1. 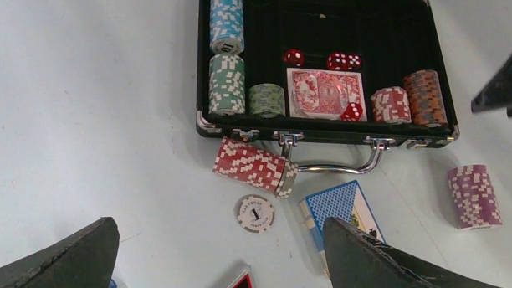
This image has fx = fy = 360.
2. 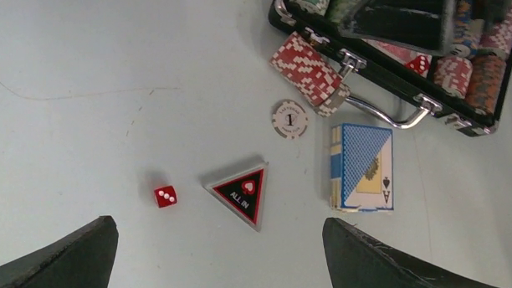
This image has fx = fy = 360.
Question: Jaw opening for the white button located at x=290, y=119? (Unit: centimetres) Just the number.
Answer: 4.1

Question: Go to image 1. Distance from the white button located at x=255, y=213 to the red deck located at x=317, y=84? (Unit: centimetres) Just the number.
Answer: 16.3

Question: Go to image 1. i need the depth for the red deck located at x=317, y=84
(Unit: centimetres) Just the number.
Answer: 40.8

